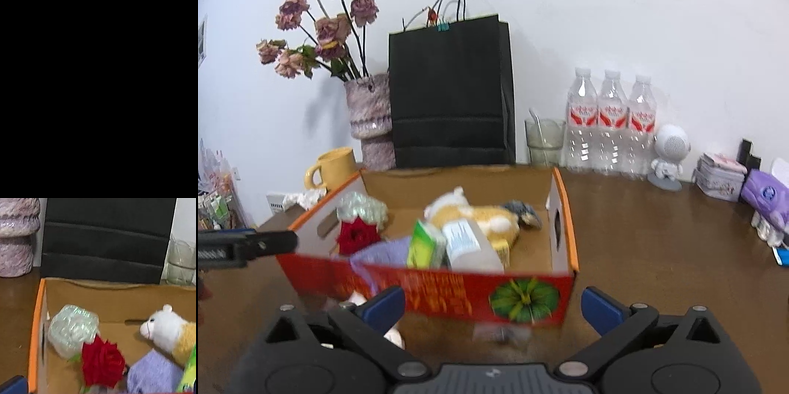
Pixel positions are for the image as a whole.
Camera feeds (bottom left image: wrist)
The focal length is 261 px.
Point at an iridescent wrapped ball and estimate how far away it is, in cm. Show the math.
Location: (73, 329)
Edge pixels: (55, 351), (86, 310)
Apparent size = √((86 − 55)² + (351 − 310)²) = 51 px
True size ≈ 6.3 cm
Distance = focal length × true size ÷ apparent size = 261 × 6.3 ÷ 51 = 32.2 cm
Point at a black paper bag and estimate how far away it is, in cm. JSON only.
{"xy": [113, 213], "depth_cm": 48.5}
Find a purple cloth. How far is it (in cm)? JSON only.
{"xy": [153, 374], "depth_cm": 30.6}
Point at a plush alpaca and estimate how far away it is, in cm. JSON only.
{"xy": [179, 333], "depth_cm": 32.6}
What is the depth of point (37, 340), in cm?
23.6
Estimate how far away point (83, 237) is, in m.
0.50
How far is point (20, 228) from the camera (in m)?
0.48
